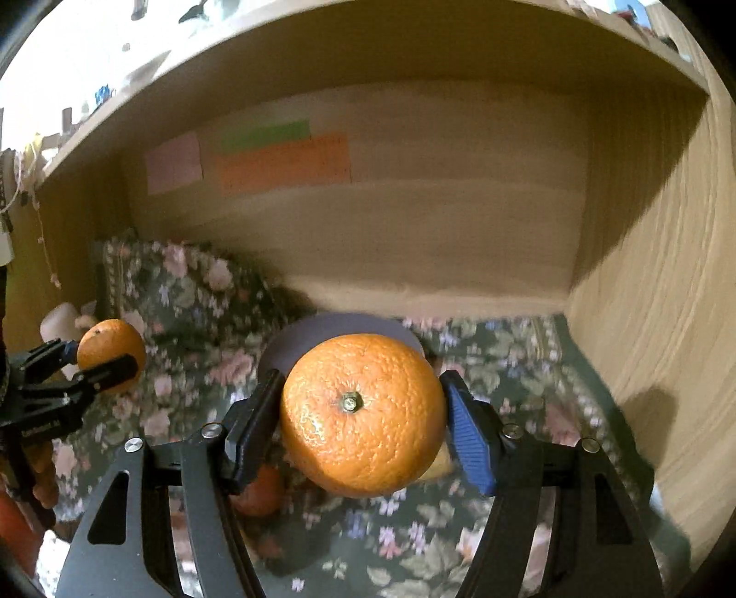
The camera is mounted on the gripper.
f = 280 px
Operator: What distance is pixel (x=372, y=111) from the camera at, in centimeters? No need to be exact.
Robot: 28 centimeters.
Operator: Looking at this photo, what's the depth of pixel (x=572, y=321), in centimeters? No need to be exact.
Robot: 32 centimeters.
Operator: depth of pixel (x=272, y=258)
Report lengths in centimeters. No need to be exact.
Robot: 42 centimeters.
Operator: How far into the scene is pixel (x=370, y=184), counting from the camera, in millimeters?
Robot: 332 millimeters.
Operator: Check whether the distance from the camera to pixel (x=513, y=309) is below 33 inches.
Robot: Yes.
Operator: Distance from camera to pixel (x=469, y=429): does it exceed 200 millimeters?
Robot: No.
